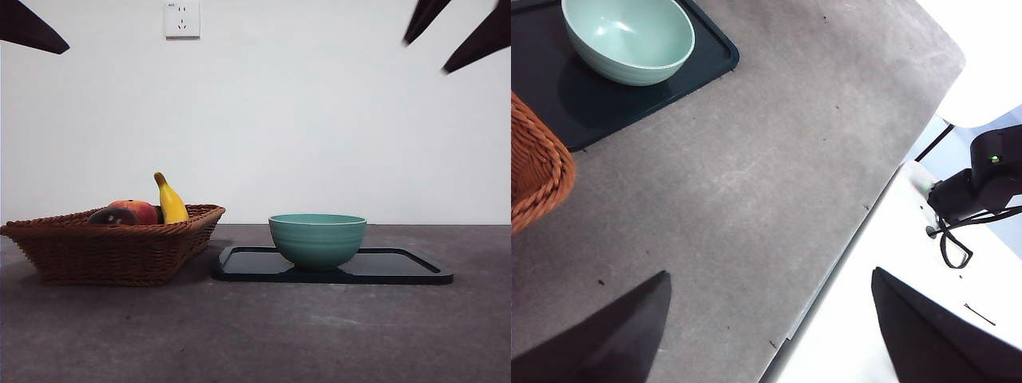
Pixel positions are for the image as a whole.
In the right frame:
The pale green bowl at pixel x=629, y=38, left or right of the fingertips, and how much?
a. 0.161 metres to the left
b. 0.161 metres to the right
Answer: a
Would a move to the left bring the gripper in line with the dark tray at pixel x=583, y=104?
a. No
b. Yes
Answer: b
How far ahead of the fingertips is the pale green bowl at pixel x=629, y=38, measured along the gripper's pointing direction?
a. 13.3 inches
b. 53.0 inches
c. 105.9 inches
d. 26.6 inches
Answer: a
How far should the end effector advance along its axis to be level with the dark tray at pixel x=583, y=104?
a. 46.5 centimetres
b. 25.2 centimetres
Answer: b
